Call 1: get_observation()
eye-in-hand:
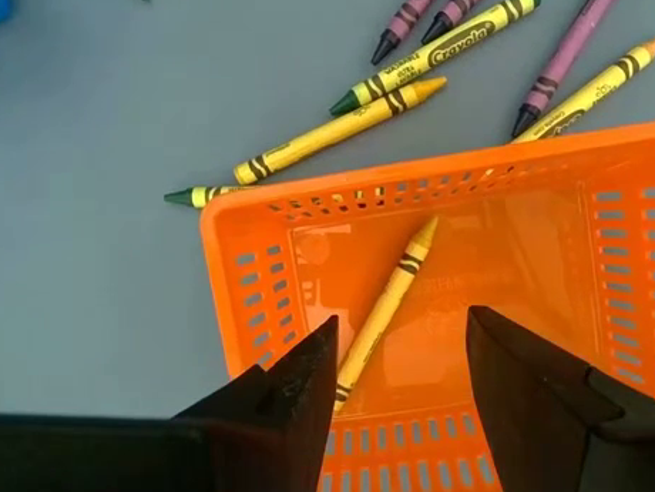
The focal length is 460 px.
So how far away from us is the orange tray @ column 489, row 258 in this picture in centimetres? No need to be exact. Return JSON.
{"result_cm": 19}
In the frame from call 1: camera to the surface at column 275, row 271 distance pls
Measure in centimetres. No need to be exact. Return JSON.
{"result_cm": 18}
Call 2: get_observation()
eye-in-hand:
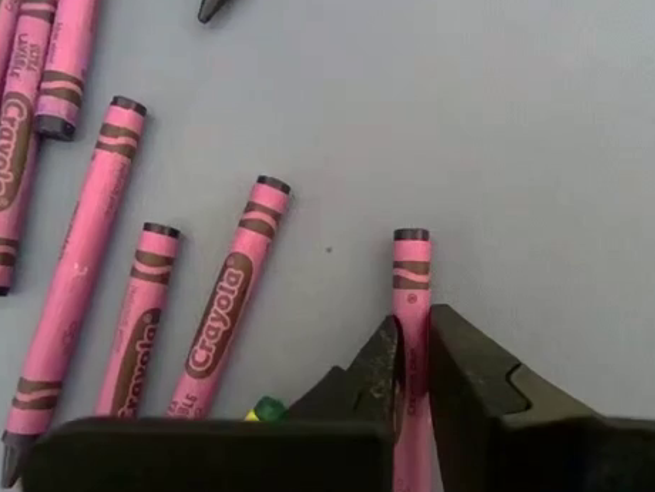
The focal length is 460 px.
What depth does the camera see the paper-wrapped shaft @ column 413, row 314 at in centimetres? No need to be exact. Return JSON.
{"result_cm": 10}
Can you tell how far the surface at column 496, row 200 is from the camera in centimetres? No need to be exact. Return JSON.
{"result_cm": 11}
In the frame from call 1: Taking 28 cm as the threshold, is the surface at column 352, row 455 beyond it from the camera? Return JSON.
{"result": false}
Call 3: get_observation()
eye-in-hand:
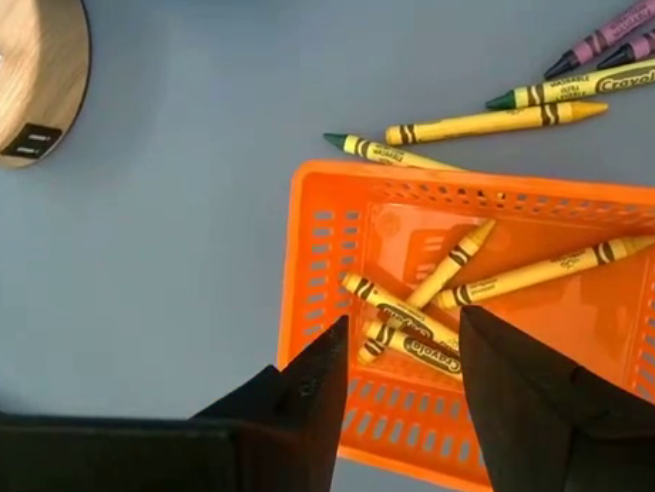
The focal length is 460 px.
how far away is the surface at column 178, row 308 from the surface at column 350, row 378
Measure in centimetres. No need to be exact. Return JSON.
{"result_cm": 11}
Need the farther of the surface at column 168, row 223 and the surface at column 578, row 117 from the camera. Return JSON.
{"result": "surface at column 168, row 223"}
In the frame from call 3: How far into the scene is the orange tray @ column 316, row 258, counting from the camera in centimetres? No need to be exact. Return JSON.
{"result_cm": 19}
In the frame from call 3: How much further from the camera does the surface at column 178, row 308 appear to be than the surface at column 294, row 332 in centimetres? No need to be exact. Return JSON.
{"result_cm": 9}
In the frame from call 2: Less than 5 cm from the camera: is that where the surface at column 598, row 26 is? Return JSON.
{"result": false}
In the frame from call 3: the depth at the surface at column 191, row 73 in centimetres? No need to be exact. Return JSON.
{"result_cm": 26}
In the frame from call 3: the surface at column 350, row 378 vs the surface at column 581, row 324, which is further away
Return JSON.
{"result": "surface at column 350, row 378"}
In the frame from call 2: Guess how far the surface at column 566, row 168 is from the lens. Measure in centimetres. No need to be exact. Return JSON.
{"result_cm": 11}
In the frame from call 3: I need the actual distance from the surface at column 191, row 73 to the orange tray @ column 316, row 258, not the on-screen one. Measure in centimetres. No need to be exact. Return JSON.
{"result_cm": 14}
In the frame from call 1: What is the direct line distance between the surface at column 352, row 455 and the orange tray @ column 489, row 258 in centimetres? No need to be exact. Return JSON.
{"result_cm": 10}
